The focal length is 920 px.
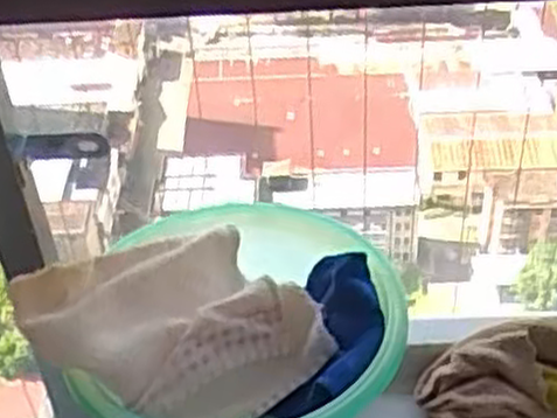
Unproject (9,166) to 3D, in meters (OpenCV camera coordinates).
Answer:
(-0.234, -0.036, 0.819)

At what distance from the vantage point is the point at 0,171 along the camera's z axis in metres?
0.826

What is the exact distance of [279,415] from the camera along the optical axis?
1.817 ft

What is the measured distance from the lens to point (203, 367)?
1.862ft

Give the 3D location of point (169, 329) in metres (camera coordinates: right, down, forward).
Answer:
(-0.067, 0.075, 0.572)

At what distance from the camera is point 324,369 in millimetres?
583

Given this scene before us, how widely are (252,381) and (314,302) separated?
75mm

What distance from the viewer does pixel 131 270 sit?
0.608 metres

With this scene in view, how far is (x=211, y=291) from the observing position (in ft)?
1.965

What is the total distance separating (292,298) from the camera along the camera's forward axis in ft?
2.017

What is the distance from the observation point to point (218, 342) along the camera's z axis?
57.6cm

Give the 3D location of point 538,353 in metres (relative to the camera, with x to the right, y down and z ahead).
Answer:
(0.187, 0.104, 0.653)

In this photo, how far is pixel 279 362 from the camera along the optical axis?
1.932ft
